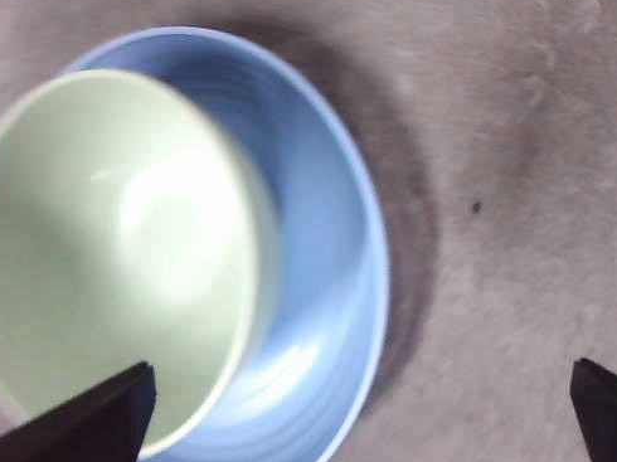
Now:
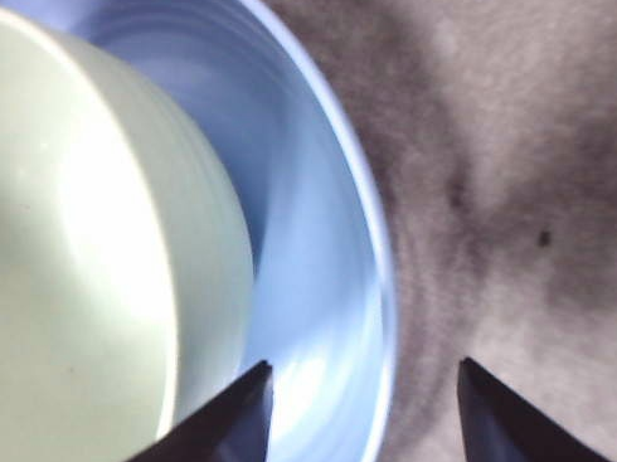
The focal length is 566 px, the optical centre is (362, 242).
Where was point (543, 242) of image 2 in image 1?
[475, 209]
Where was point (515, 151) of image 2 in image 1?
[453, 152]
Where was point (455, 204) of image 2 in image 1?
[416, 193]
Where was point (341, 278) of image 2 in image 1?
[339, 253]
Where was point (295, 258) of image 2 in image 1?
[303, 244]
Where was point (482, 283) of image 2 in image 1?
[439, 243]
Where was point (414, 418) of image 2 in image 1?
[398, 351]
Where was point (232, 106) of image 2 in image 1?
[254, 141]
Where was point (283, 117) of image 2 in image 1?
[294, 144]
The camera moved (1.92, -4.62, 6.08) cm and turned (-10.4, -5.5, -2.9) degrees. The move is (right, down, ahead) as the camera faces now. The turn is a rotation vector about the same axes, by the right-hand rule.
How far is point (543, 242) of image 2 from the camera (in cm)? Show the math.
Same point in image 1: (475, 209)
Lens distortion: small
Without the rotation = (475, 209) rotated by (10.4, 5.5, 2.9) degrees = (541, 109)
Disparity in y = 109 - 242 = -133 px
Pixels from centre = 109 - 242 = -133 px
Depth = (focal length * move down - pixels from centre * move ahead) / disparity = (566 * (-4.62) - (-133) * 6.08) / (-133) = (-2614.92 - (-808.64)) / (-133) = -1806.28 / (-133) = 13.6 cm
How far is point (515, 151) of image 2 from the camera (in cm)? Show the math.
Same point in image 1: (453, 152)
Lens distortion: small
Without the rotation = (453, 152) rotated by (10.4, 5.5, 2.9) degrees = (523, 46)
Disparity in y = 46 - 151 = -105 px
Pixels from centre = 46 - 242 = -196 px
Depth = (focal length * move down - pixels from centre * move ahead) / disparity = (566 * (-4.62) - (-196) * 6.08) / (-105) = (-2614.92 - (-1191.68)) / (-105) = -1423.24 / (-105) = 13.6 cm
